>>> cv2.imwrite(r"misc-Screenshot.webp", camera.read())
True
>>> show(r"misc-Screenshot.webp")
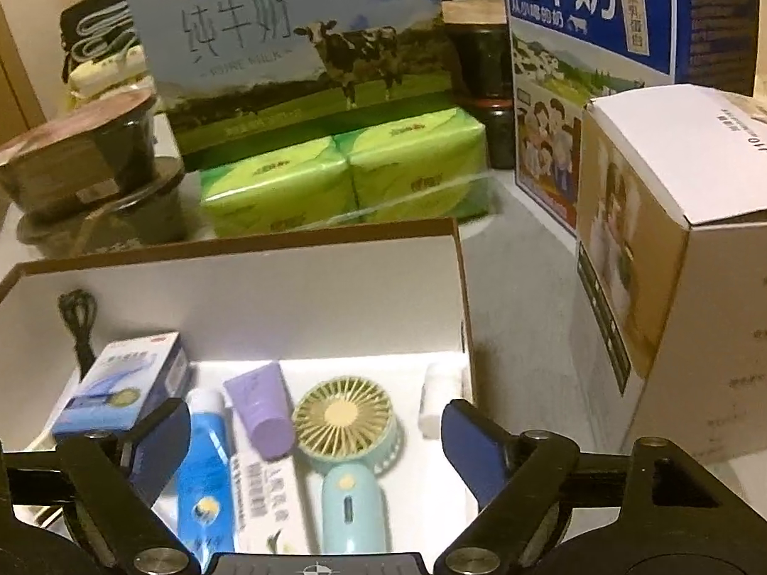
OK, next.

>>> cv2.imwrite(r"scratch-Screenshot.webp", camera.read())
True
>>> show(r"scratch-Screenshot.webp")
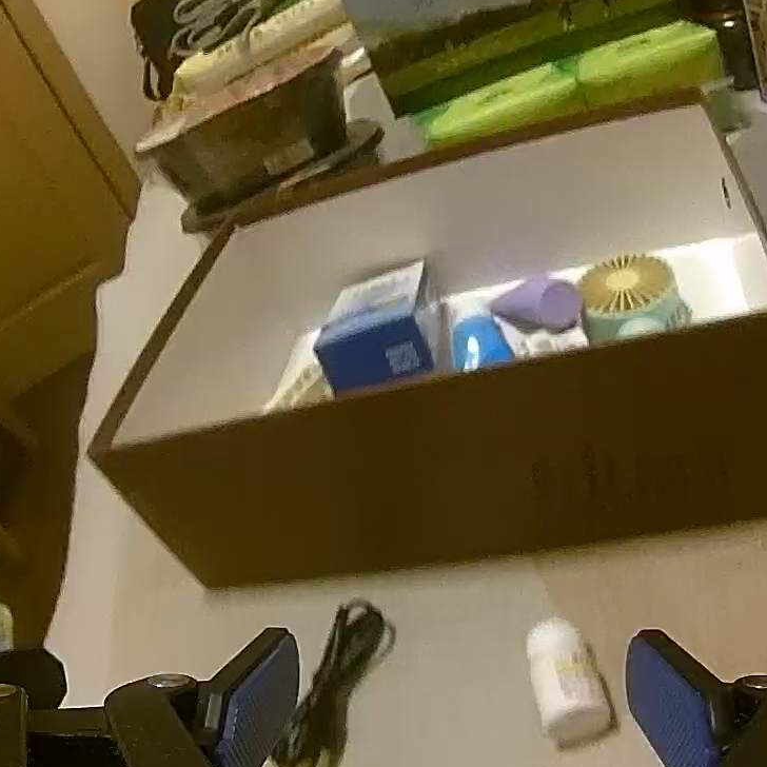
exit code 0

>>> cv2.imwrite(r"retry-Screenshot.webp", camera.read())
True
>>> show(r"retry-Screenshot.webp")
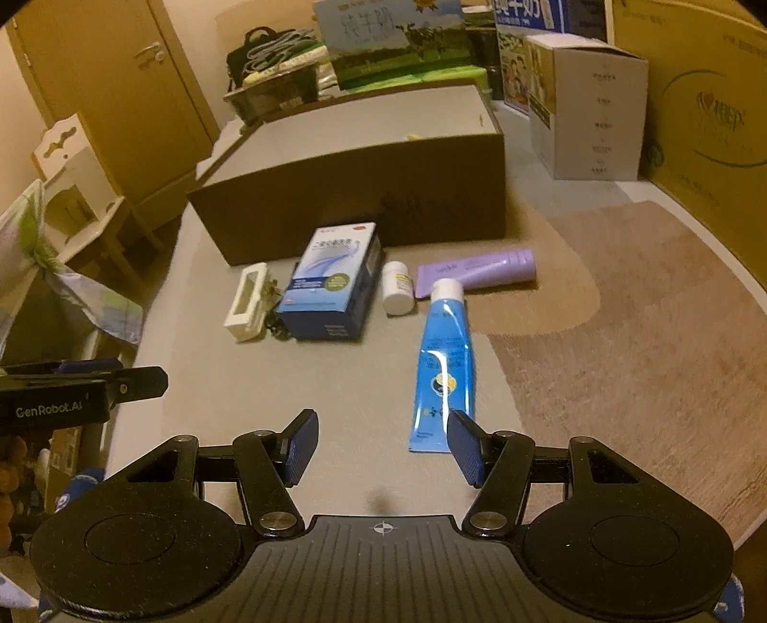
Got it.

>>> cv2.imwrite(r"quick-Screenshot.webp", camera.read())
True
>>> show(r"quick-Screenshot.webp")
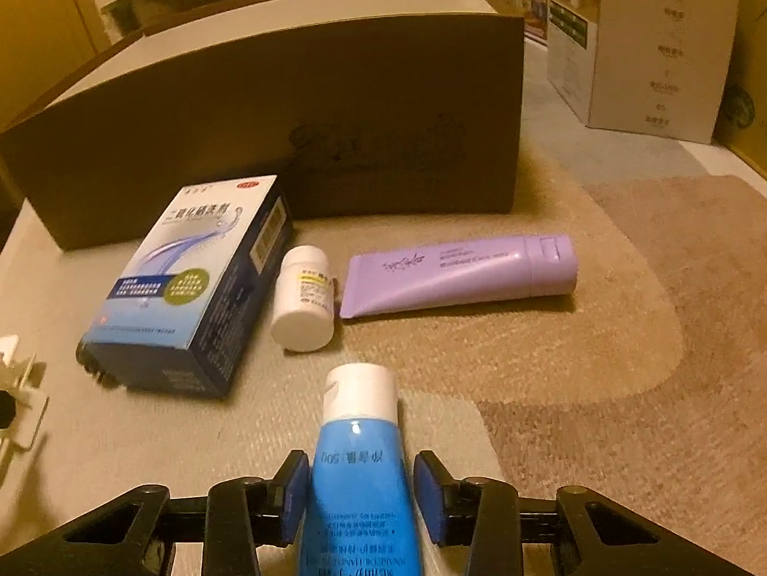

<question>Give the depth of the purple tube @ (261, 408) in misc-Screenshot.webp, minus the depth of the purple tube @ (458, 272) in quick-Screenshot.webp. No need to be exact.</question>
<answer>124 millimetres</answer>
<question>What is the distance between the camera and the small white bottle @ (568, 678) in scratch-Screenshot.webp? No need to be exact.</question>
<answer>304 millimetres</answer>
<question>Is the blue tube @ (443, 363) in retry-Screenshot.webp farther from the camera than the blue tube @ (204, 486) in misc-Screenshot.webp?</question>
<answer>no</answer>
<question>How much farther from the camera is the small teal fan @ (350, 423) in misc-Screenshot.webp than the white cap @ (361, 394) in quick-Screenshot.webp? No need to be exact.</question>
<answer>166 millimetres</answer>
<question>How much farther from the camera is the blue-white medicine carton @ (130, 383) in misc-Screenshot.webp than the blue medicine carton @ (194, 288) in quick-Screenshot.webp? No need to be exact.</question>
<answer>159 millimetres</answer>
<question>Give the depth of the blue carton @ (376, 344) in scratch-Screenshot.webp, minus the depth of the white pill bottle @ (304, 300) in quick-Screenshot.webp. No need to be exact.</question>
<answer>273 millimetres</answer>
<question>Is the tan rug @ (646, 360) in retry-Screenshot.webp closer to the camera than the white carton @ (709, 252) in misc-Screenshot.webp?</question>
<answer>no</answer>
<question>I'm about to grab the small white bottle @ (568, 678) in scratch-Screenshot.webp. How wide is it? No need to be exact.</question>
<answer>28 millimetres</answer>
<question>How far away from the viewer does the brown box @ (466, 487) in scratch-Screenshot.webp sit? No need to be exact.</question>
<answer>356 millimetres</answer>
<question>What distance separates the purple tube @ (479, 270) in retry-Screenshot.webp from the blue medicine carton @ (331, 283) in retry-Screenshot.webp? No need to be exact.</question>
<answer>129 millimetres</answer>
